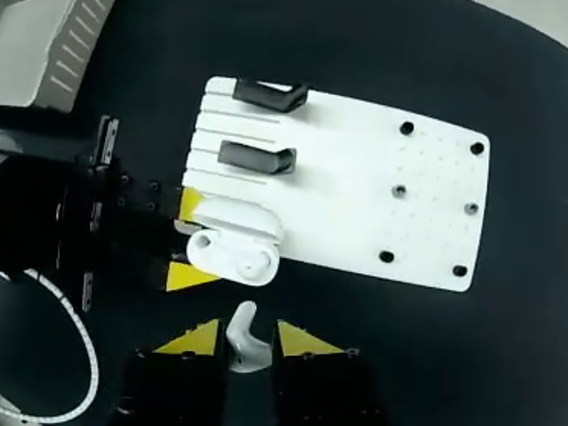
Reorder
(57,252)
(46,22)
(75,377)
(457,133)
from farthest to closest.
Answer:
1. (46,22)
2. (75,377)
3. (457,133)
4. (57,252)

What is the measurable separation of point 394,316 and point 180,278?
8.35 inches

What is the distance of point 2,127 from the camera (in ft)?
1.070

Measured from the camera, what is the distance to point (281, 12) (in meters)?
0.308

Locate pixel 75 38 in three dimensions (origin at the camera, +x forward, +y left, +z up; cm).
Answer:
(27.7, 23.8, 20.4)

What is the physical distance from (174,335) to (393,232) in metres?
0.238

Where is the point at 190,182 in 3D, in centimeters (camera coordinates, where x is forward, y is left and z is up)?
(29.9, 9.0, 2.9)

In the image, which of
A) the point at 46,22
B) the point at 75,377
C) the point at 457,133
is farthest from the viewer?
the point at 46,22

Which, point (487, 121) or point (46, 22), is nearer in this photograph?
point (487, 121)

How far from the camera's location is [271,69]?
0.306 metres

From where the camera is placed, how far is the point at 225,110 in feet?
0.978

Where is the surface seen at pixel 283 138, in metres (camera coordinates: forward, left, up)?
(0.295, 0.000, 0.070)

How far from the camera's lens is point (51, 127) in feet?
1.048

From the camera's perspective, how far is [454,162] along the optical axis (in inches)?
11.21

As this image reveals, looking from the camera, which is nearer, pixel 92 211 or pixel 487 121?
pixel 92 211

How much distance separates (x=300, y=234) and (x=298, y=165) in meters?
0.063

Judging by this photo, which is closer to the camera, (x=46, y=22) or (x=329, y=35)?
(x=329, y=35)

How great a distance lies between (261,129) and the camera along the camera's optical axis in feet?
0.971

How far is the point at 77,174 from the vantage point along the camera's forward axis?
0.562 ft

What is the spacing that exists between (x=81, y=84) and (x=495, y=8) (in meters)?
1.662

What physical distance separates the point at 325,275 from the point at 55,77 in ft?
1.172

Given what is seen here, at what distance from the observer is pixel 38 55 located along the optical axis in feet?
1.076

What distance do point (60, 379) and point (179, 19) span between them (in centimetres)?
48.5
